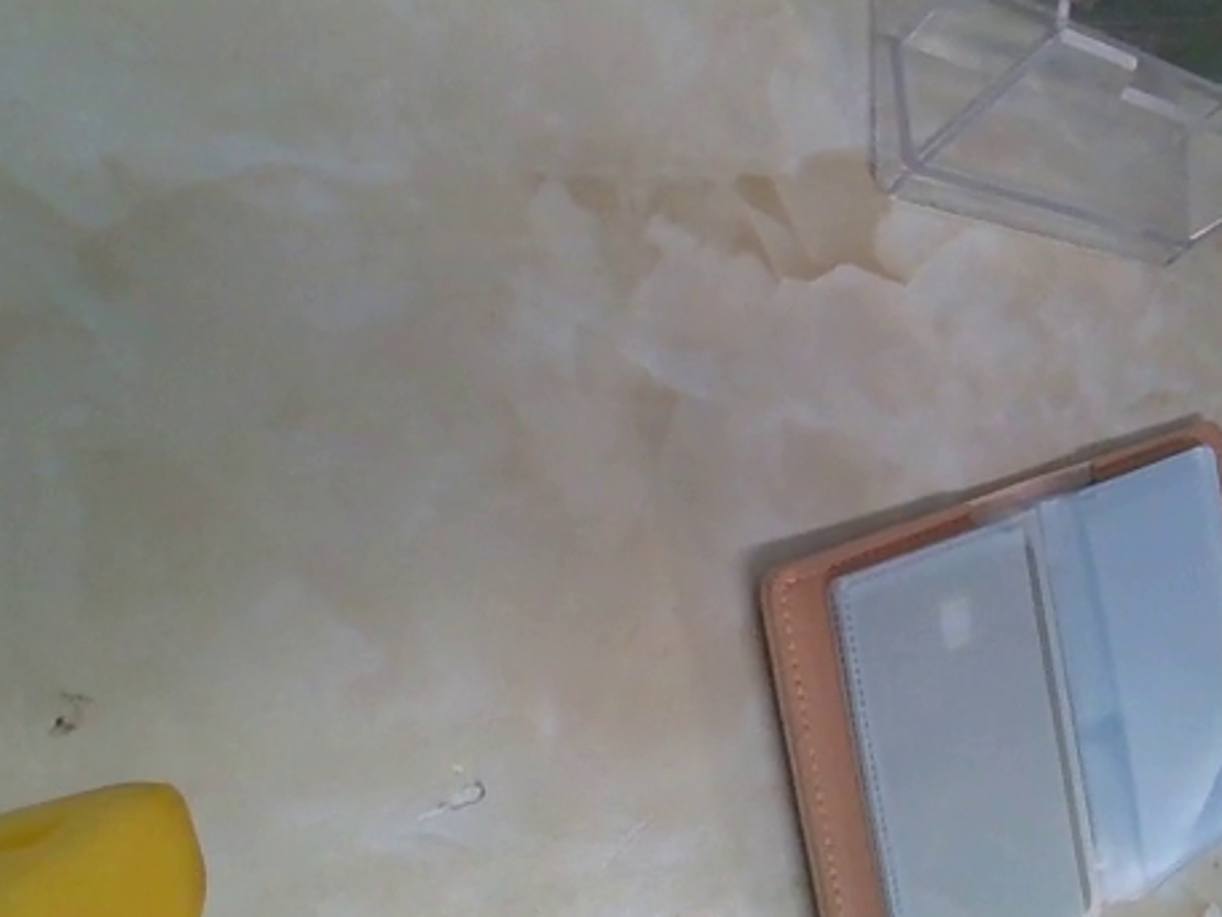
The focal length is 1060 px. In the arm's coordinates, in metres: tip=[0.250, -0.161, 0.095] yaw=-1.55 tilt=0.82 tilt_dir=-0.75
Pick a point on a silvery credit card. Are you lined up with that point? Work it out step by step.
Silvery credit card: at (955, 776)
Where the gripper would land if it went straight down: (401, 729)
Error right in the image ≈ 0.111 m
Error up in the image ≈ -0.017 m
Image right, in the arm's axes = (cos(yaw), sin(yaw)) = (cos(-1.55), sin(-1.55)) = (0.021, -1.000)
Image up, in the arm's axes = (-sin(yaw), cos(yaw)) = (1.000, 0.021)
Move = error right × image right + error up × image up = 0.111 × (0.021, -1.000) + (-0.017) × (1.000, 0.021) = (-0.015, -0.111) m
Target = tip + move = (0.250, -0.161) + (-0.015, -0.111) = (0.235, -0.272) m
Distance to move = √((-0.015)² + (-0.111)²) = 0.112 m
Lined up (within 0.02 m)? 0.112 ≥ 0.02, so no
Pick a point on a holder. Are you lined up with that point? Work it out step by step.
Holder: at (813, 829)
Where the gripper would land if it went straight down: (401, 729)
Error right in the image ≈ 0.076 m
Error up in the image ≈ -0.024 m
Image right, in the arm's axes = (cos(yaw), sin(yaw)) = (cos(-1.55), sin(-1.55)) = (0.021, -1.000)
Image up, in the arm's axes = (-sin(yaw), cos(yaw)) = (1.000, 0.021)
Move = error right × image right + error up × image up = 0.076 × (0.021, -1.000) + (-0.024) × (1.000, 0.021) = (-0.022, -0.077) m
Target = tip + move = (0.250, -0.161) + (-0.022, -0.077) = (0.228, -0.238) m
Distance to move = √((-0.022)² + (-0.077)²) = 0.080 m
Lined up (within 0.02 m)? 0.080 ≥ 0.02, so no
